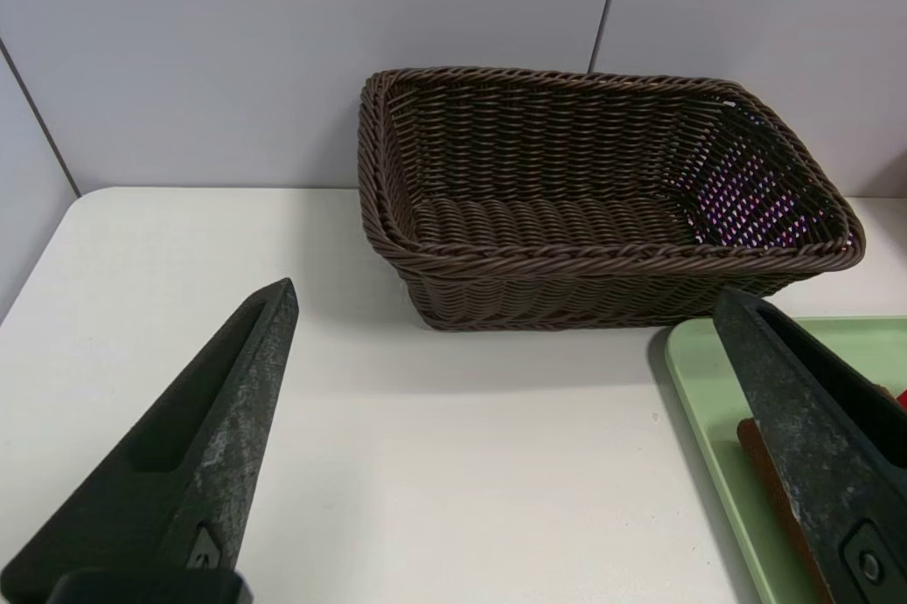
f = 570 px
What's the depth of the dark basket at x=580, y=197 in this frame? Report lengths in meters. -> 0.475 meters, roughly.
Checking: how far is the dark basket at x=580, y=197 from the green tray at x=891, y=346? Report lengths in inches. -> roughly 10.1 inches
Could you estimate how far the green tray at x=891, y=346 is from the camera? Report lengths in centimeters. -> Roughly 40.7 centimeters.
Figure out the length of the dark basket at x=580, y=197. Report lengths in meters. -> Somewhere around 0.296 meters.
